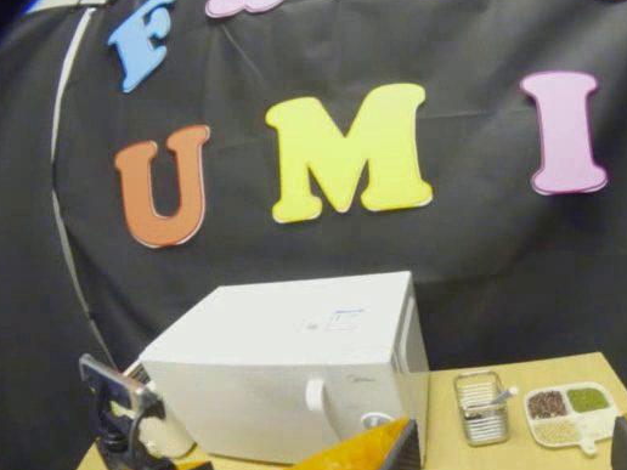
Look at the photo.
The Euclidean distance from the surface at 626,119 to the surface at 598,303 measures 0.491 metres.
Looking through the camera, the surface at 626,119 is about 0.583 metres away.
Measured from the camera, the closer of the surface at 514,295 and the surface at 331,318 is the surface at 331,318.
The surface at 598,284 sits 0.672 metres from the camera.
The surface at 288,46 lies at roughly 0.818 metres from the camera.
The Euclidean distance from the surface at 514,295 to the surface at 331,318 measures 0.453 metres.
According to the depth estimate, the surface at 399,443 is 0.120 metres from the camera.
